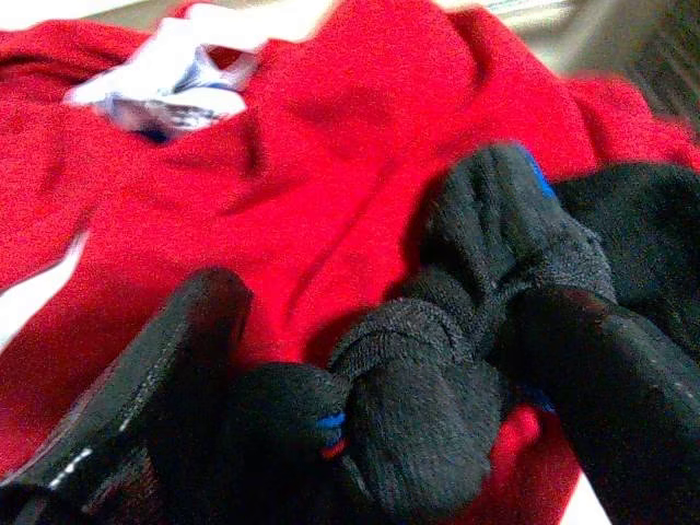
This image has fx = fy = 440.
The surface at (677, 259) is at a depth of 0.11 meters.
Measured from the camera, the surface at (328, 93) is 0.12 meters away.
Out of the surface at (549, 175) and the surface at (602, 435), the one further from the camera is the surface at (549, 175).
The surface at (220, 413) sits 0.08 meters from the camera.
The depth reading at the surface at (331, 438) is 0.07 meters.
